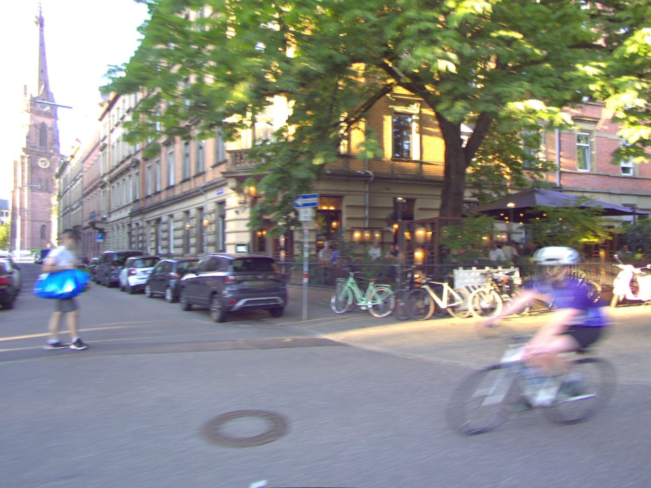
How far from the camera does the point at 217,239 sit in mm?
18364

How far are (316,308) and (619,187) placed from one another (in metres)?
20.1

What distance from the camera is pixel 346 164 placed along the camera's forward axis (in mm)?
16665

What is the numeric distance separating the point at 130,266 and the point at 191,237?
4.55m

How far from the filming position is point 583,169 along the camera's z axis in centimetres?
2089

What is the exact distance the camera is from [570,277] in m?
3.52

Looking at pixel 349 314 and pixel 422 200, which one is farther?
pixel 422 200

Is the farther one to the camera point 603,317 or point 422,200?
point 422,200

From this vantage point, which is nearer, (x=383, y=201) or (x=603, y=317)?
(x=603, y=317)

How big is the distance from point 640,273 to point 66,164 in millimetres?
73125

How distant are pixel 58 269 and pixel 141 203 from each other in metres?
24.1

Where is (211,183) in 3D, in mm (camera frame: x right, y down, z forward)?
(-5166, -2617, 18002)

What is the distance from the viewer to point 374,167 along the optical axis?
17288 millimetres

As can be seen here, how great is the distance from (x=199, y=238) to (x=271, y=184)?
38.1 ft

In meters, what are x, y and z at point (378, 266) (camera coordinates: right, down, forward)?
(1.38, 0.57, 10.63)

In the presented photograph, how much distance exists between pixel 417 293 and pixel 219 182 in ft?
36.5

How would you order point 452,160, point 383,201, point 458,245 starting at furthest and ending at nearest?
point 383,201
point 452,160
point 458,245

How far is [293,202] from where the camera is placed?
9.84m

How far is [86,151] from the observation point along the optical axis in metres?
47.0

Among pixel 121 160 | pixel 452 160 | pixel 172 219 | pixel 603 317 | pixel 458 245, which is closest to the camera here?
pixel 603 317

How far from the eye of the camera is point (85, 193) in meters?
48.2

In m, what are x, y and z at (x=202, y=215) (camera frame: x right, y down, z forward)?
(-5.66, -1.27, 18.26)

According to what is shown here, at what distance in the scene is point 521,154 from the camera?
604 inches
